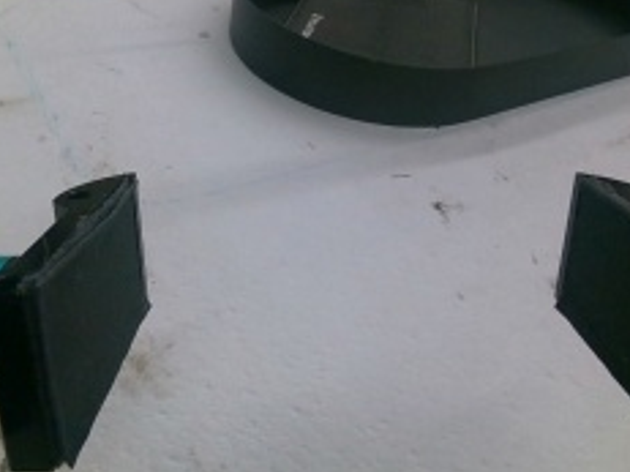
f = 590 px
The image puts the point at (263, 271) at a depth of 190 mm.
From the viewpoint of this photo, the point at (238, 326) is 173 mm away.
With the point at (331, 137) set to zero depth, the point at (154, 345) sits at -86 mm.
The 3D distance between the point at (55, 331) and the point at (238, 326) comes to 103 mm.
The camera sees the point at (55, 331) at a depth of 71 mm.
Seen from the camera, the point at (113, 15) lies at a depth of 297 mm.
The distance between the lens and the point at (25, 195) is 195 mm.
